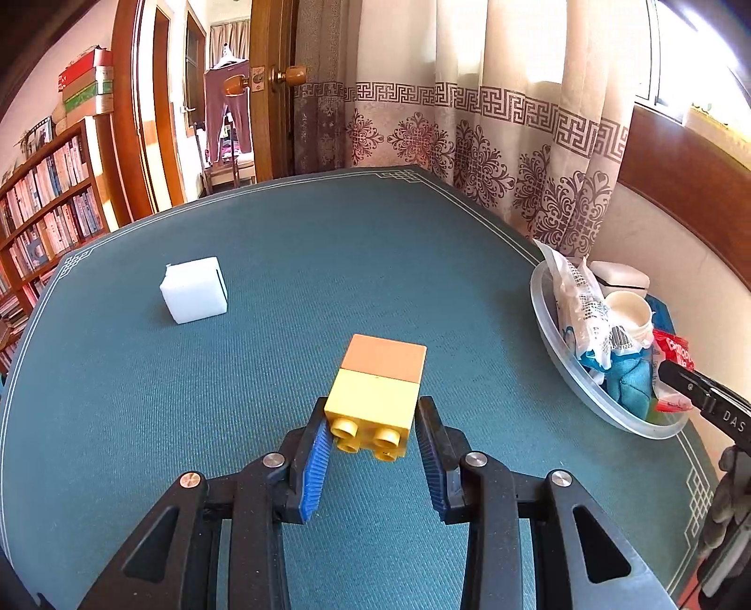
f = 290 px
Question: The location of the teal cloth seen at (298, 289): how do I move the white case seen at (194, 291) there, using the camera's left/right, up/down and forward/back? Answer in millimetres. Positive means right and down and forward. Return JSON.
Answer: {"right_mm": 79, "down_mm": -5, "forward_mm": 55}

Question: Keeping the white case seen at (194, 291) where it is, which way must the orange-and-yellow block seen at (374, 392) be moved to reach it, right or left? Return JSON.
Answer: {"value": "left"}

Question: Which is it for the white case seen at (194, 291) to reach the orange-and-yellow block seen at (374, 392): farther from the camera, or closer to it? Return JSON.
Answer: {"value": "closer"}

Question: Considering only the vertical axis of the image, is the orange-and-yellow block seen at (374, 392) down or up from the teal cloth seen at (298, 289)? Return JSON.
Answer: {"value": "down"}

Question: Is the orange-and-yellow block seen at (374, 392) too wide relative to a 50 mm gripper opening? Return JSON.
Answer: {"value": false}

